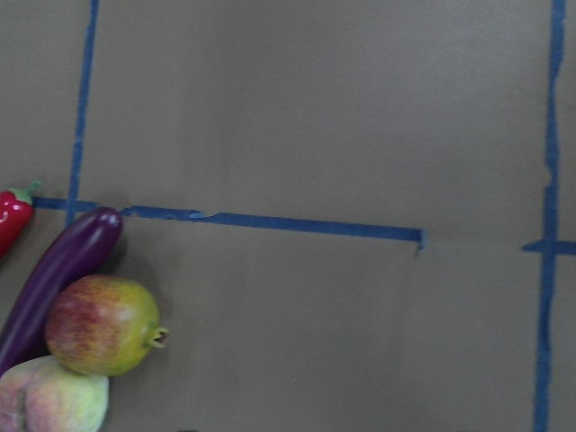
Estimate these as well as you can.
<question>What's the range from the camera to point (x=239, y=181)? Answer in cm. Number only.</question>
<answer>35.1</answer>
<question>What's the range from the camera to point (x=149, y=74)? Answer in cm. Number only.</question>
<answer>37.4</answer>
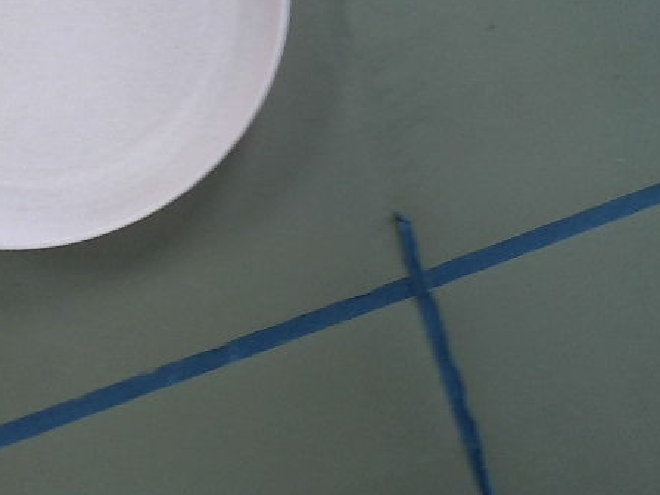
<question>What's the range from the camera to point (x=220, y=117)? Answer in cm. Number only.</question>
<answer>32.4</answer>
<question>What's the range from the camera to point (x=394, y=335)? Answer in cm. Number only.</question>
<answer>33.6</answer>
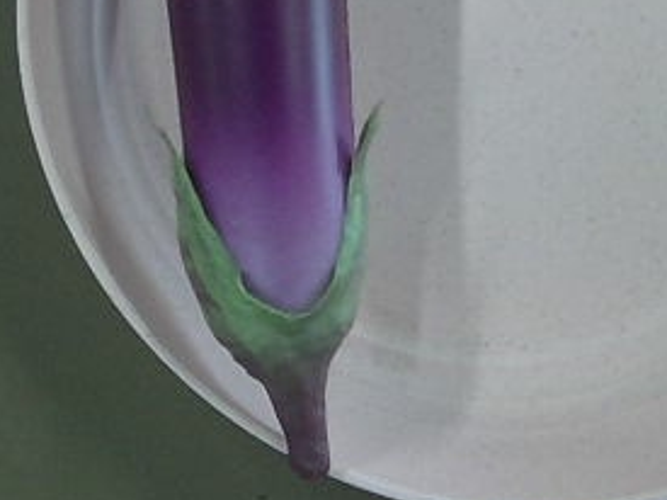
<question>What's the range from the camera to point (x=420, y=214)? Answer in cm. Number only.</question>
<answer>27.9</answer>
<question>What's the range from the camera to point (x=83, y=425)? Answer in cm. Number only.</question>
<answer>27.0</answer>
